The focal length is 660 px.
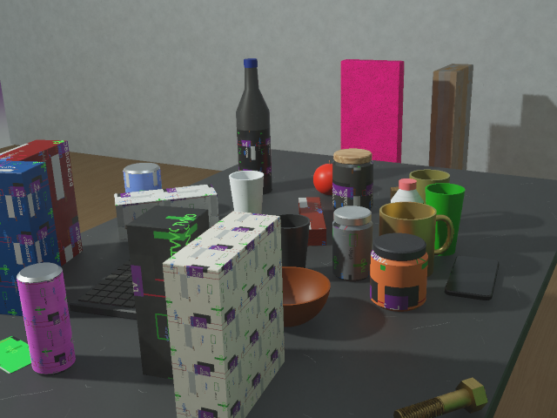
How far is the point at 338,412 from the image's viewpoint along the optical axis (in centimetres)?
73.4

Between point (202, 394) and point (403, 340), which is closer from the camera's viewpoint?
point (202, 394)

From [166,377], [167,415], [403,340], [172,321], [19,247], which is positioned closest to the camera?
[172,321]

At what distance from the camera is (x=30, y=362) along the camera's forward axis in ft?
2.785

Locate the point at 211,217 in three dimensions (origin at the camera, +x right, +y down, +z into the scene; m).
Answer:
(-0.133, 0.016, 1.289)

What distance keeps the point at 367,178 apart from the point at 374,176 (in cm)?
28.6

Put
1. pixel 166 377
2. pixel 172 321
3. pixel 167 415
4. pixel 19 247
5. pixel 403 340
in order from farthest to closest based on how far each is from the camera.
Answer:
pixel 19 247, pixel 403 340, pixel 166 377, pixel 167 415, pixel 172 321

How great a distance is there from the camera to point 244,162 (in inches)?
58.22

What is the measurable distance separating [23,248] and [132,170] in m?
0.412

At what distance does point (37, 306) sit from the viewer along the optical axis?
785 mm

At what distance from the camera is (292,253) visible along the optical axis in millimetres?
1036

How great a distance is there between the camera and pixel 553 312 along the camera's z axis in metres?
2.715

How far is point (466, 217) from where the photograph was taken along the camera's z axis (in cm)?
131.9

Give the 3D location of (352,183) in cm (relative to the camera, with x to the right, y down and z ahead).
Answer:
(15.1, -5.2, 132.8)

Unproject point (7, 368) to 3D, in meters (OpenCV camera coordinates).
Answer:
(-0.346, 0.204, 0.837)

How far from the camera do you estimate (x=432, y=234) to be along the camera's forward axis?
1.043 metres

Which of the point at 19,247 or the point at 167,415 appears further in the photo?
the point at 19,247

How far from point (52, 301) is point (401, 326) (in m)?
0.463

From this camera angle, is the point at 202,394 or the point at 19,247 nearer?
the point at 202,394

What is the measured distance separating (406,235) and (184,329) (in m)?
0.431

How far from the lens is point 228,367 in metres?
0.672

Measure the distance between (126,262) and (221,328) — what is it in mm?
503

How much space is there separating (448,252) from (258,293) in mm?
518
